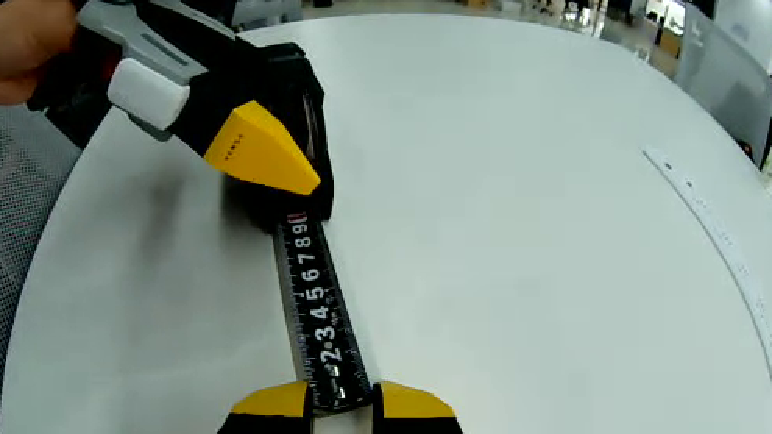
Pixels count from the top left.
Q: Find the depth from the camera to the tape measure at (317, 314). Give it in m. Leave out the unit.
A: 0.130
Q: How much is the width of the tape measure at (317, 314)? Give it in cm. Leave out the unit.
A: 2.4
